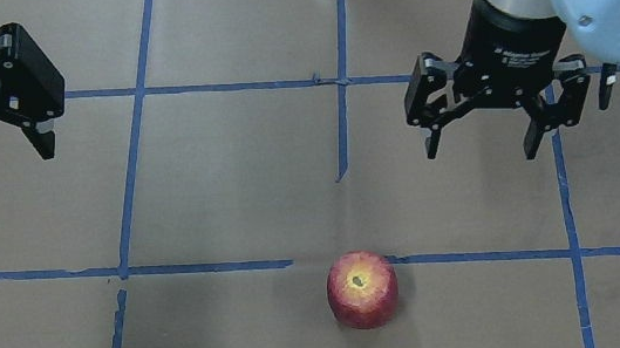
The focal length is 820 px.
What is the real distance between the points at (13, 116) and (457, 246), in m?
0.51
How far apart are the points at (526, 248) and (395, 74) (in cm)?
27.3
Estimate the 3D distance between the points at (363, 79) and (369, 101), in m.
0.03
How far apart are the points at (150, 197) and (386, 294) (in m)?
0.31
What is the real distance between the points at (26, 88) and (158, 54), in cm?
55.6
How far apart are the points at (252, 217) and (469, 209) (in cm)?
24.0
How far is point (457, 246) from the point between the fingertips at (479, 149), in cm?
15.1
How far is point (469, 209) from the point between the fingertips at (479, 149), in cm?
15.5
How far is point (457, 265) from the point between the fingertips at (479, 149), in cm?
15.7
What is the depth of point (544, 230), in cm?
88.7
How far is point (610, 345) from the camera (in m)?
0.83
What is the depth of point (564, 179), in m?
0.91
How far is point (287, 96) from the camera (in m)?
0.98
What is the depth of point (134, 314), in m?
0.87
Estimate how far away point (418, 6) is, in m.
1.03
